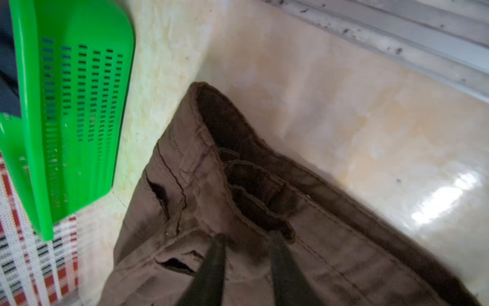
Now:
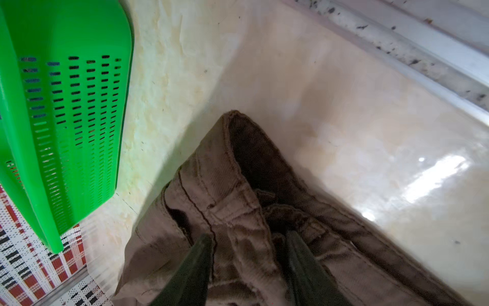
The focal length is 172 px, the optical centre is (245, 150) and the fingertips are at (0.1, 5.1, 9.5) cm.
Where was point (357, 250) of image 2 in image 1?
[312, 200]
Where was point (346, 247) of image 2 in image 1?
[303, 199]
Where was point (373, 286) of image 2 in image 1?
[329, 236]
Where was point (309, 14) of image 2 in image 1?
[263, 4]
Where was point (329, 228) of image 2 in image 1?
[287, 182]
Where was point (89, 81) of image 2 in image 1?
[94, 69]
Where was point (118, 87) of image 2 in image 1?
[119, 80]
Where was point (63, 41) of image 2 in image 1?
[76, 31]
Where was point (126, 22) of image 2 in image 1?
[129, 27]
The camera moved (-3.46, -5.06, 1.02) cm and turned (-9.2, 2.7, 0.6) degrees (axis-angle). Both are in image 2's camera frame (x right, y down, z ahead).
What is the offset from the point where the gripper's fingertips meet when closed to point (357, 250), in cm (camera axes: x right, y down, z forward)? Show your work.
Same point in image 1: (312, 200)
Lens distortion: small
Without the rotation = (312, 200) rotated by (9.2, -2.7, -0.6) degrees = (301, 170)
Shift in y = 170 - 250 = -80 px
Pixels from centre = 170 - 150 = 20 px
Depth = (focal length * move down - pixels from centre * move ahead) / shift = (172 * (-5.06) - 20 * 1.02) / (-80) = (-870.32 - 20.4) / (-80) = -890.72 / (-80) = 11.1 cm
Right of the camera: about 7.2 cm
Down from the camera: about 6.0 cm
From the fingertips = (right, down, depth) - fingertips = (7.2, 6.0, 11.1) - (0.1, 5.1, 9.5) = (7.1, 0.9, 1.6) cm
Is that point where the fingertips would close? no
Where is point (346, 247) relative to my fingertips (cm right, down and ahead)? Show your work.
Same point in image 1: (303, 199)
Lens distortion: small
Without the rotation = (303, 199) rotated by (9.2, -2.7, -0.6) degrees = (293, 169)
Shift in y = 169 - 247 = -78 px
Pixels from centre = 169 - 150 = 19 px
Depth = (focal length * move down - pixels from centre * move ahead) / shift = (172 * (-5.06) - 19 * 1.02) / (-78) = (-870.32 - 19.38) / (-78) = -889.7 / (-78) = 11.4 cm
Right of the camera: about 6.7 cm
Down from the camera: about 6.0 cm
From the fingertips = (right, down, depth) - fingertips = (6.7, 6.0, 11.4) - (0.1, 5.1, 9.5) = (6.6, 0.9, 1.9) cm
Is that point where the fingertips would close? no
